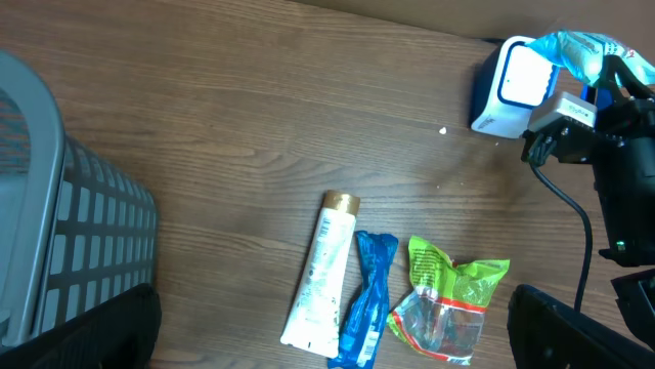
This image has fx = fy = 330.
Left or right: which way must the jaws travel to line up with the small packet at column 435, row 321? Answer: right
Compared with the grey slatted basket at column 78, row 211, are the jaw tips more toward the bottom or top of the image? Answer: Bottom
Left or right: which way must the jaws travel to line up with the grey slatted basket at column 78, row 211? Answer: left
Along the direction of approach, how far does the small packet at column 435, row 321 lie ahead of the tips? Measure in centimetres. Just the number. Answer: 23
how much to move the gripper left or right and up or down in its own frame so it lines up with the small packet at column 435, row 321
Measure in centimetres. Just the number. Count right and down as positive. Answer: [14, 27]
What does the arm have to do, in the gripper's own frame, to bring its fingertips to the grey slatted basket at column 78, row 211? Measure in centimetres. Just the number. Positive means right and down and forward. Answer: [-19, 5, 14]
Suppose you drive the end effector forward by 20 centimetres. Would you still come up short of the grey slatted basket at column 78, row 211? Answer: No
